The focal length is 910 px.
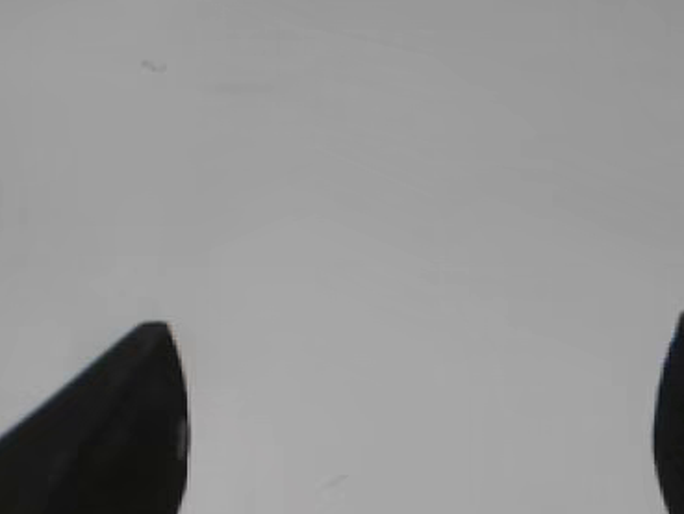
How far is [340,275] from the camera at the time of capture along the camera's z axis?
0.376m

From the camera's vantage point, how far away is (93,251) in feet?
1.264

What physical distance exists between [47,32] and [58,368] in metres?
0.185

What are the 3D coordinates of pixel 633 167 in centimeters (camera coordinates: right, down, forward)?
(13.2, -4.0, 40.3)

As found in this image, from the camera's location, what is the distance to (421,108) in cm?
42.6

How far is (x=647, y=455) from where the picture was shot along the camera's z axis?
32.9 cm

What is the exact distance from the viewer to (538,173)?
40.2 centimetres

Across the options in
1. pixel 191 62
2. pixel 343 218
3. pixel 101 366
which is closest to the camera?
pixel 101 366

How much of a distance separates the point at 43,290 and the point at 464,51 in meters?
0.223

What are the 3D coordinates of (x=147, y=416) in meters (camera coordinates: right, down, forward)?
(-0.022, 0.018, 0.107)

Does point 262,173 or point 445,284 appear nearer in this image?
point 445,284

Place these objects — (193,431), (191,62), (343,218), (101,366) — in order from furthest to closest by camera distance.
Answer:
(191,62) → (343,218) → (193,431) → (101,366)

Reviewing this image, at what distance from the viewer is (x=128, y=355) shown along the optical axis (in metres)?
0.109

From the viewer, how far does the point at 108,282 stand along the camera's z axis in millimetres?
377

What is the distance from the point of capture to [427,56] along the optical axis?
17.49 inches

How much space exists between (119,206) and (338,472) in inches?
5.92

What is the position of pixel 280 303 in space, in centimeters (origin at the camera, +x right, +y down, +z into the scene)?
(-2.4, 1.8, 36.9)

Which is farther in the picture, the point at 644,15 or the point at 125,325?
the point at 644,15

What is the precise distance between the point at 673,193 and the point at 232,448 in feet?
0.712

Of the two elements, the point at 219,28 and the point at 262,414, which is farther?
the point at 219,28

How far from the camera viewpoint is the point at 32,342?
363 millimetres

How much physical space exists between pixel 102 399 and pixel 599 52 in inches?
15.58

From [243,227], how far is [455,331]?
0.100m
